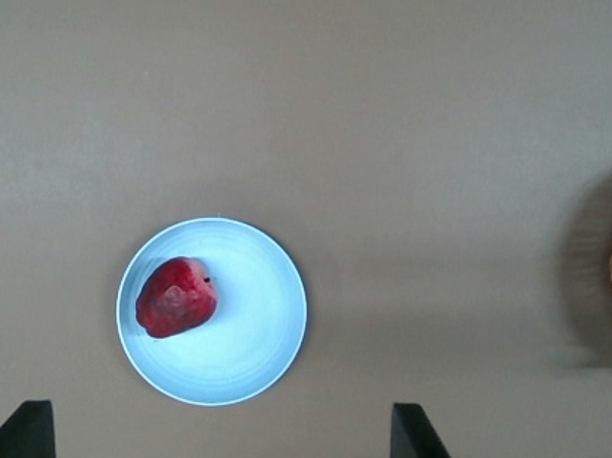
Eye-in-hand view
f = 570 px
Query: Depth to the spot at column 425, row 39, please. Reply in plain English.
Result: The z-distance from the camera to the spot at column 425, row 39 is 0.635 metres.
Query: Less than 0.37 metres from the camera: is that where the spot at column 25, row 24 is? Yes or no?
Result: no
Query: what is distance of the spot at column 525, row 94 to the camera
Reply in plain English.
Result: Seen from the camera, the spot at column 525, row 94 lies at a depth of 0.651 metres.
